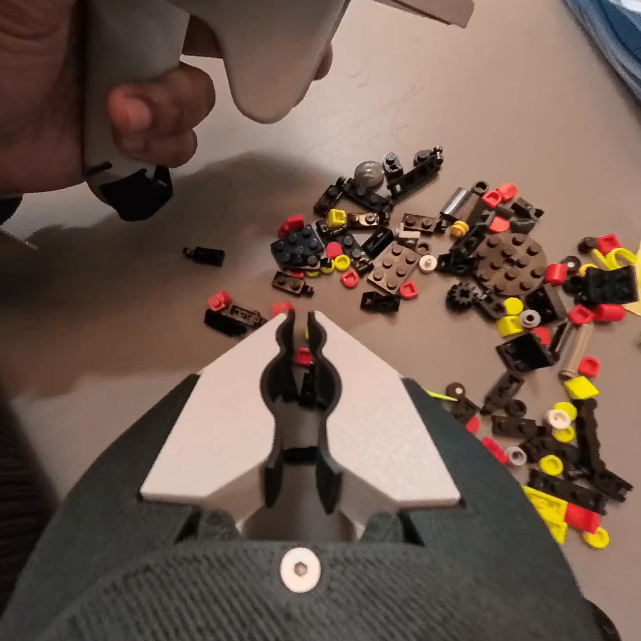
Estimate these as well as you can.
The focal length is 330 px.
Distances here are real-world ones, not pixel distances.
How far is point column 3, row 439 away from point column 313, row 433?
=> 16 centimetres.
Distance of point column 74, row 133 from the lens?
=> 14 centimetres.
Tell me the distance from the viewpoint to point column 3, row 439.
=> 16 centimetres.
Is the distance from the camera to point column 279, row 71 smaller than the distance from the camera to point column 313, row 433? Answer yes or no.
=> Yes.
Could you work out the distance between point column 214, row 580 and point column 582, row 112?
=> 25 centimetres.
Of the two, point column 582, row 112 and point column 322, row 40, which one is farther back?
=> Point column 582, row 112.
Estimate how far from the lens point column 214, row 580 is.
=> 5 centimetres.
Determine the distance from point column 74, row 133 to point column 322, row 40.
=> 11 centimetres.
